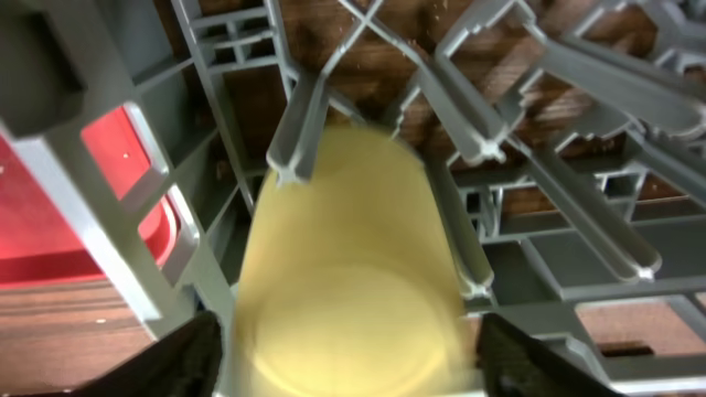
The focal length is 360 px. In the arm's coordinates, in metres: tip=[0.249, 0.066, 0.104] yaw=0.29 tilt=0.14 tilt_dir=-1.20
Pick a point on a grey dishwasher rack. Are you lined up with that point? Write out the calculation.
Grey dishwasher rack: at (574, 77)
Where the gripper would land: (348, 148)
Gap right in the image ≈ 0.084 m
Gap up in the image ≈ 0.047 m
Image right, in the arm's axes = (cos(yaw), sin(yaw)) = (cos(0.29), sin(0.29)) = (0.958, 0.286)
Image up, in the arm's axes = (-sin(yaw), cos(yaw)) = (-0.286, 0.958)
Move = gap right × image right + gap up × image up = 0.084 × (0.958, 0.286) + 0.047 × (-0.286, 0.958) = (0.067, 0.069) m
New position = tip + move = (0.249, 0.066) + (0.067, 0.069) = (0.316, 0.135) m
Distance to move = √(0.067² + 0.069²) = 0.096 m
Lined up (within 0.02 m)? 0.096 ≥ 0.02, so no
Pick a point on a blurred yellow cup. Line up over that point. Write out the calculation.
Blurred yellow cup: at (342, 276)
Where the gripper would land: (348, 148)
Gap right in the image ≈ -0.001 m
Gap up in the image ≈ 0.023 m (measured in the arm's xy plane; from this camera angle, the point appears below the landing spot)
Image right, in the arm's axes = (cos(yaw), sin(yaw)) = (cos(0.29), sin(0.29)) = (0.958, 0.286)
Image up, in the arm's axes = (-sin(yaw), cos(yaw)) = (-0.286, 0.958)
Move = gap right × image right + gap up × image up = -0.001 × (0.958, 0.286) + 0.023 × (-0.286, 0.958) = (-0.008, 0.022) m
New position = tip + move = (0.249, 0.066) + (-0.008, 0.022) = (0.241, 0.088) m
Distance to move = √((-0.008)² + 0.022²) = 0.023 m
Lined up before moving (within 0.02 m)? 0.023 ≥ 0.02, so no
